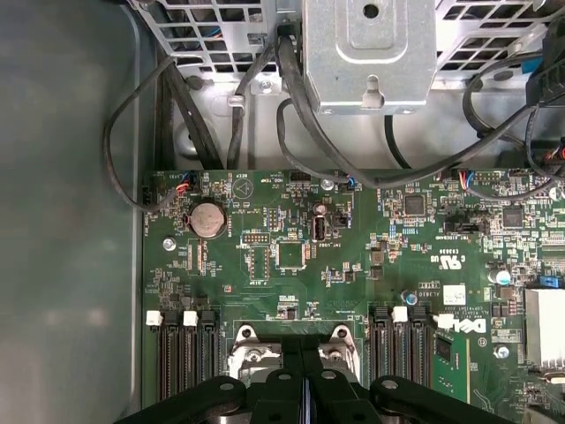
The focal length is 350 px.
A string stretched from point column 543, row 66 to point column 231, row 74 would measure 16.5 cm.
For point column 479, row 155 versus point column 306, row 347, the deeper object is point column 479, row 155.
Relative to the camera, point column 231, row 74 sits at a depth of 22.1 cm.
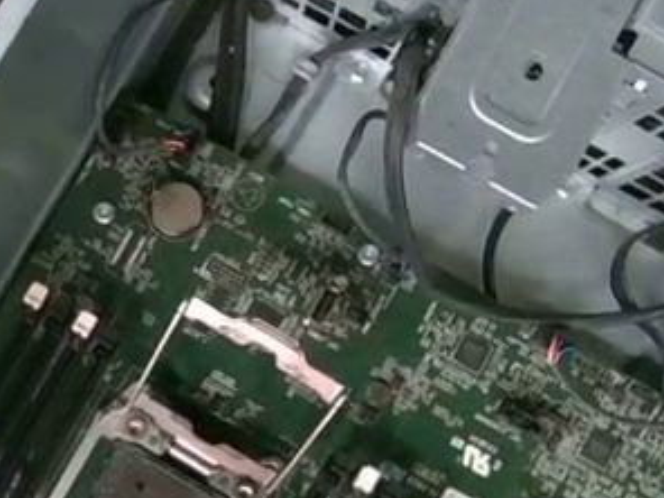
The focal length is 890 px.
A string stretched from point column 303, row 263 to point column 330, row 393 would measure 5.0 cm.
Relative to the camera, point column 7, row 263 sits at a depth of 31.3 cm.
